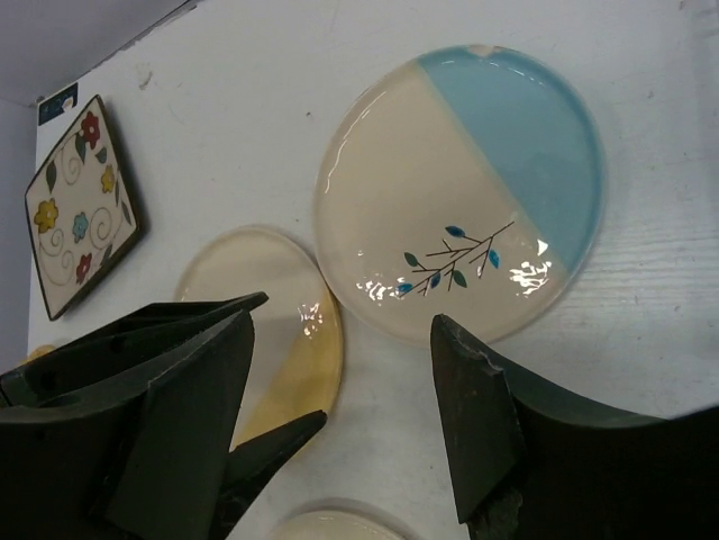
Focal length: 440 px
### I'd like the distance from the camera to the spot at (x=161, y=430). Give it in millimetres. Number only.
83

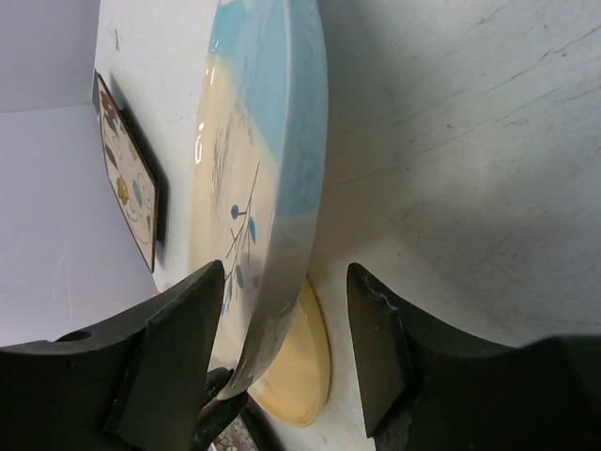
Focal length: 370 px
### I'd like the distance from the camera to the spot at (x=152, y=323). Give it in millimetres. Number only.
84

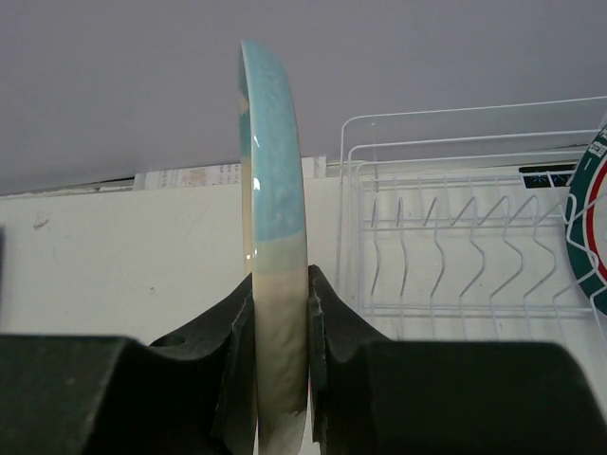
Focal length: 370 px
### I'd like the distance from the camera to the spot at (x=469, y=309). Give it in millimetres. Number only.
398

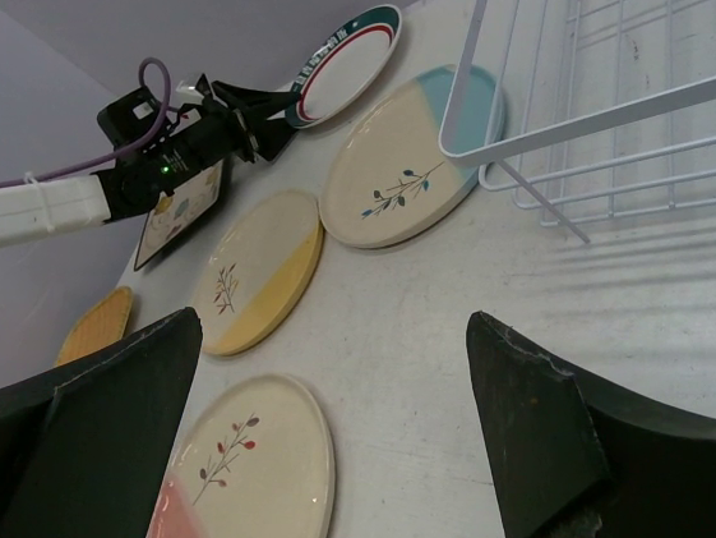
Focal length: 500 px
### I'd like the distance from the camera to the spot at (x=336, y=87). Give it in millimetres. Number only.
664

